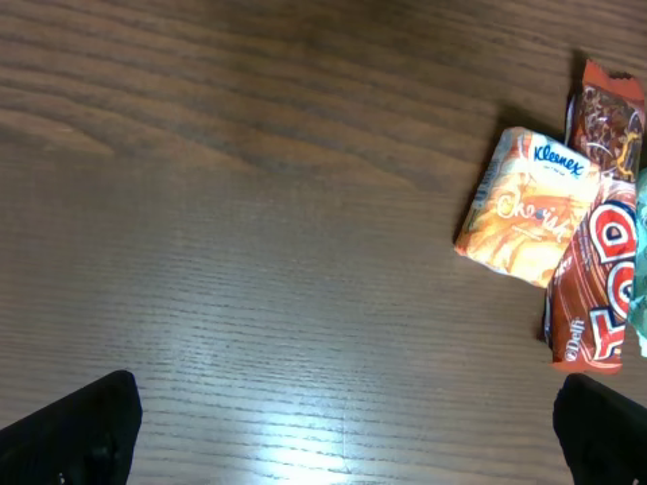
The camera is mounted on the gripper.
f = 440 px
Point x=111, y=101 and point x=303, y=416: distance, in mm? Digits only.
202
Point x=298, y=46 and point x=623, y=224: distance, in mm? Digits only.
200
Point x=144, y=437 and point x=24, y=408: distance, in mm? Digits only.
65
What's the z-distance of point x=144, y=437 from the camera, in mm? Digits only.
252
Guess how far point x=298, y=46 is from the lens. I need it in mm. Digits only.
232
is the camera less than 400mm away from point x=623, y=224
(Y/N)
Y
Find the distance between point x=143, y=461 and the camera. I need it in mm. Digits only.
254
